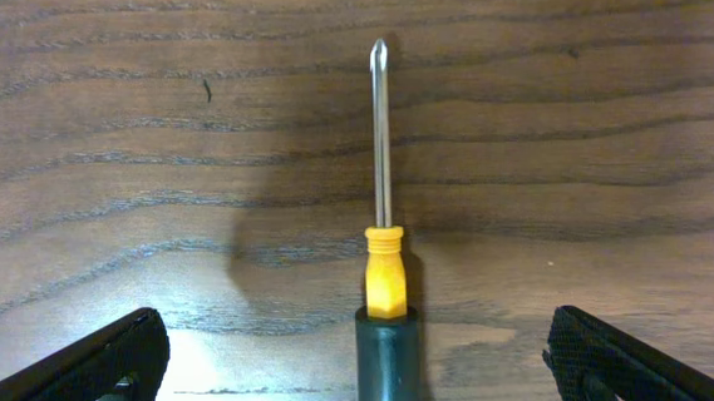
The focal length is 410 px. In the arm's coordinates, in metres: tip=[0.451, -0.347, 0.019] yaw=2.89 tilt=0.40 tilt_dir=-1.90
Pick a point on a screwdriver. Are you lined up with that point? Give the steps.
Screwdriver: pixel (388, 357)
Spot straight below the gripper: (346, 307)
Gap right in the image ≈ 0.010 m
Gap up in the image ≈ -0.009 m
Image right, in the arm's axes = (cos(yaw), sin(yaw)) = (cos(2.89), sin(2.89)) = (-0.969, 0.249)
Image up, in the arm's axes = (-sin(yaw), cos(yaw)) = (-0.249, -0.969)
Move = gap right × image right + gap up × image up = 0.010 × (-0.969, 0.249) + (-0.009) × (-0.249, -0.969) = (-0.007, 0.011) m
Goal = tip + move = (0.451, -0.347) + (-0.007, 0.011) = (0.444, -0.336) m
Length of the move = √((-0.007)² + 0.011²) = 0.013 m
Lined up (within 0.02 m)? 0.013 < 0.02, so yes
